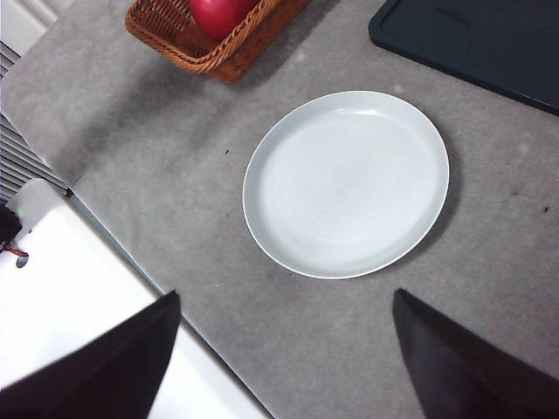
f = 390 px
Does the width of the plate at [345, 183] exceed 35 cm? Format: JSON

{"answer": false}

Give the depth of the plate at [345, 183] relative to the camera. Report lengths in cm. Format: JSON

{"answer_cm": 36.3}

